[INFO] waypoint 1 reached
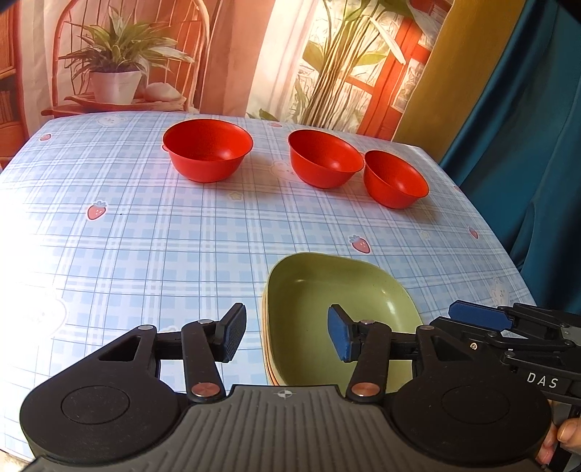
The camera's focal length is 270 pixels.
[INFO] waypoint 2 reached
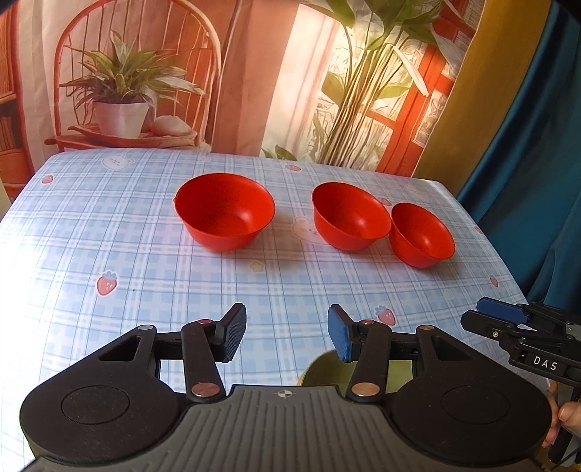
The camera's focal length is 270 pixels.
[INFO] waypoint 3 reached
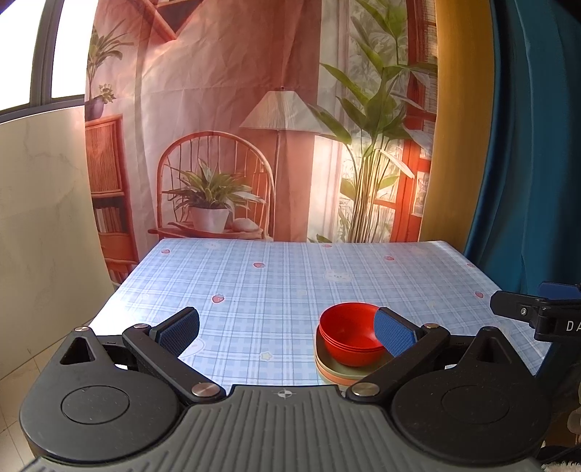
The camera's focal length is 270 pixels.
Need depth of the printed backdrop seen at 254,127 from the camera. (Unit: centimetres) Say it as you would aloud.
Seventy-one centimetres.
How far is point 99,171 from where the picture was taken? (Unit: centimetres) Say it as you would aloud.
Seventy-seven centimetres.
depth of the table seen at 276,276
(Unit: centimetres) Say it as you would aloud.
Sixty centimetres.
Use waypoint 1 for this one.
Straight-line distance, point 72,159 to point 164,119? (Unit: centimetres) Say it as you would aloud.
Eighteen centimetres.
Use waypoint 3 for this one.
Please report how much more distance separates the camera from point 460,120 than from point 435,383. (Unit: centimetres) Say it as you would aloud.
Sixty centimetres.
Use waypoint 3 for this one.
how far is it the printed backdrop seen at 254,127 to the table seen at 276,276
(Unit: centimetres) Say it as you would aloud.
Forty-two centimetres.
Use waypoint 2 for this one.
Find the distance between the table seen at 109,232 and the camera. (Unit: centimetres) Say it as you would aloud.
Twenty-eight centimetres.
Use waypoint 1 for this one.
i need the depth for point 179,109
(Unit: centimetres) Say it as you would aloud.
Fifty-three centimetres.
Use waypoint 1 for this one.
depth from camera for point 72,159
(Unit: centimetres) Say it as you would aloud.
Twenty-nine centimetres.
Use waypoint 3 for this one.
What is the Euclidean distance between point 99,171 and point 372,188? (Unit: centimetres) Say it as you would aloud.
Ninety-two centimetres.
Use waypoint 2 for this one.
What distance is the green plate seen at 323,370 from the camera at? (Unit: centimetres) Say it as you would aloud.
Twenty centimetres.
